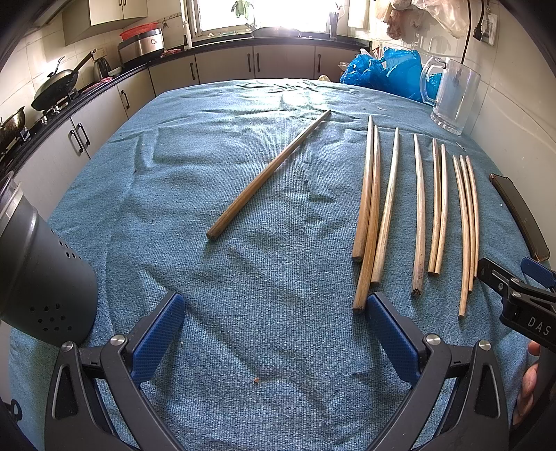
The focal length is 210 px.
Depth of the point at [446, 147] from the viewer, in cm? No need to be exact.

about 23 cm

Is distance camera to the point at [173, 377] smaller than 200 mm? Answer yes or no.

yes

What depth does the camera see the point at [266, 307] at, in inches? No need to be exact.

about 4 in

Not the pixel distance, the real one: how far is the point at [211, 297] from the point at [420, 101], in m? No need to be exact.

about 0.68 m

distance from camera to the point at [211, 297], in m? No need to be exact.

about 0.11 m

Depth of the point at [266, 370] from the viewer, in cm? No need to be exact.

about 9 cm

